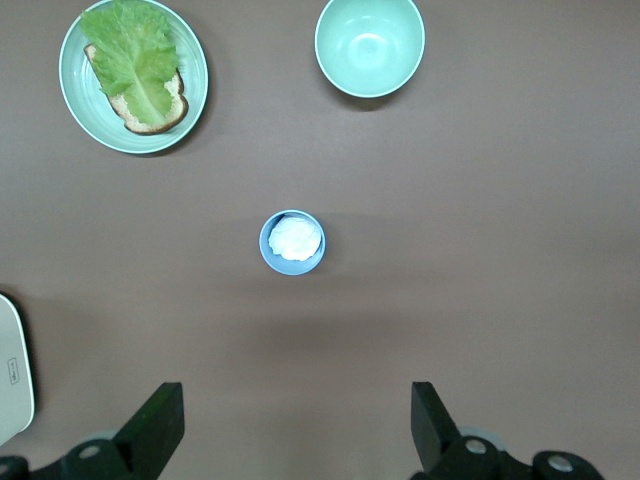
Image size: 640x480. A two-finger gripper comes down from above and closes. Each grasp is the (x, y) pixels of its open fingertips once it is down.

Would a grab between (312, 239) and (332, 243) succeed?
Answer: Yes

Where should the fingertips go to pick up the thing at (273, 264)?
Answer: [[306, 248], [326, 262]]

